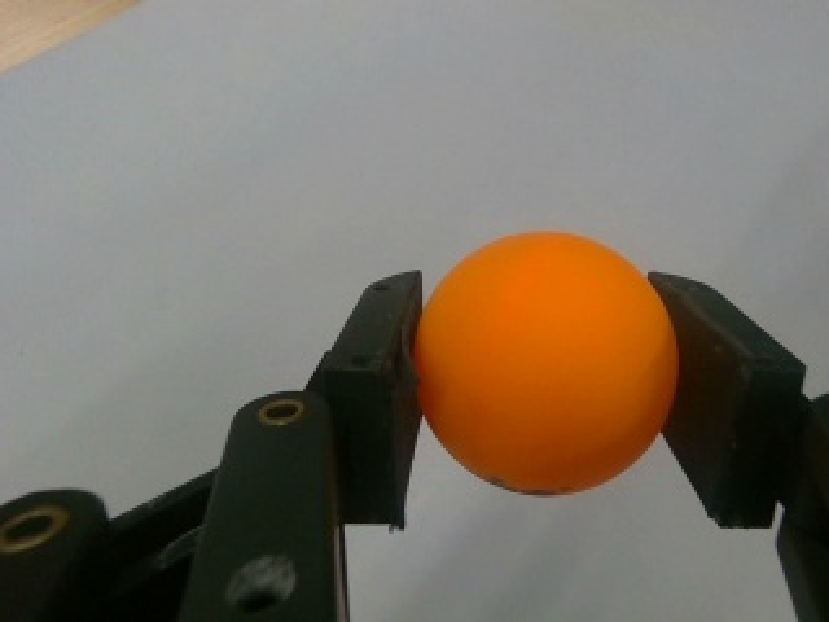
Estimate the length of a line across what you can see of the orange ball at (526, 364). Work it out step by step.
Real span: about 4.2 cm
Edges: (415, 364), (677, 364)
Apparent span = 677 - 415 = 262 px
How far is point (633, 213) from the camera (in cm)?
26.0
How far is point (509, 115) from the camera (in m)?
0.275
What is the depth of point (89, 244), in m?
0.216
